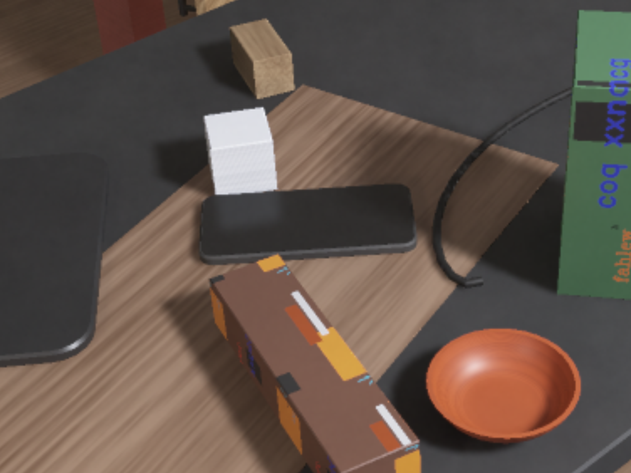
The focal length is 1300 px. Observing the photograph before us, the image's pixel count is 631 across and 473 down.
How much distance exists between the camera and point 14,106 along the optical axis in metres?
1.060

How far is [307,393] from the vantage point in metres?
0.734

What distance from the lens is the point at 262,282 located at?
0.811 metres

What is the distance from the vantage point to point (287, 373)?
747mm

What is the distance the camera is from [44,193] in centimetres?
94.5

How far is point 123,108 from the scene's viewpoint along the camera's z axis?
104.9cm

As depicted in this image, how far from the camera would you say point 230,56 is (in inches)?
43.42

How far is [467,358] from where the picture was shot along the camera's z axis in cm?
78.5

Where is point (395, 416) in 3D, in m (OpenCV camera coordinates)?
(0.044, 0.100, 0.715)

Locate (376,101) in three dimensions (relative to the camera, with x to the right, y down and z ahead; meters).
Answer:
(0.049, -0.108, 1.036)

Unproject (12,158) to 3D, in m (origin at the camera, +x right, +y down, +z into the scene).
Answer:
(-0.226, -0.058, 0.982)

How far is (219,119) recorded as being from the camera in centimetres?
94.5
